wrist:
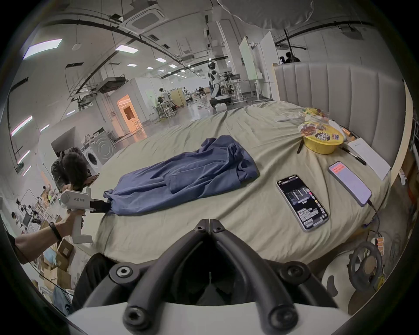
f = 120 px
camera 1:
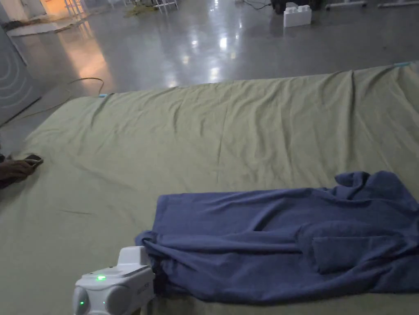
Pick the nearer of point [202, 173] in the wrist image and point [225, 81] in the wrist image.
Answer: point [202, 173] in the wrist image
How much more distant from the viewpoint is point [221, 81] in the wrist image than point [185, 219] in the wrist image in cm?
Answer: 302.8 cm
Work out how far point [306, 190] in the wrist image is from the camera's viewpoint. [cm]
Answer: 23.6 cm
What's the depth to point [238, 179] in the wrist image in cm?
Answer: 32.4 cm
